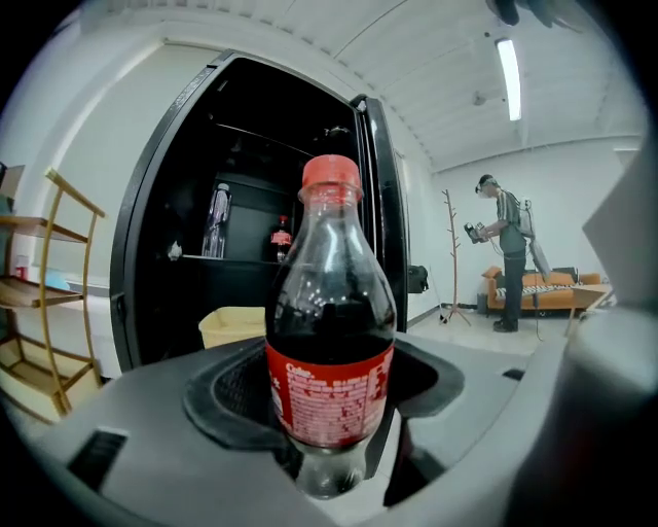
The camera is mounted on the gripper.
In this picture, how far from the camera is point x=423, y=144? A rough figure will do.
226 centimeters.
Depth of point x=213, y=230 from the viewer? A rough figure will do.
35 centimeters.
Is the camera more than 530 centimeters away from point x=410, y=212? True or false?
False.
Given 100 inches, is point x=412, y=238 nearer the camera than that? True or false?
True.
